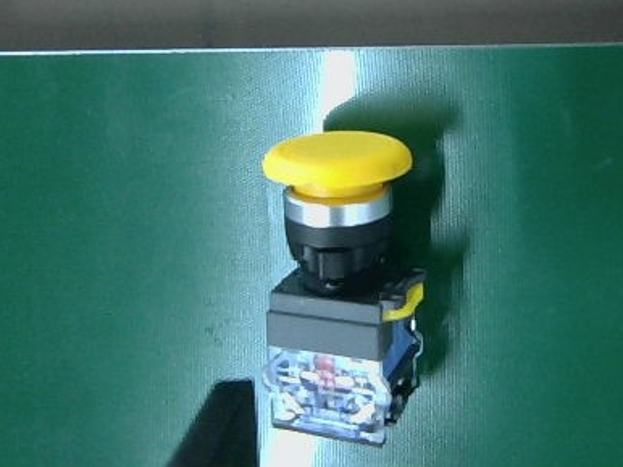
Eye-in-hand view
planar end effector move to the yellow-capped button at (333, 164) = 1.4 in to the left, 1.7 in up
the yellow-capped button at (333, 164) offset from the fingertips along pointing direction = 1.5 in
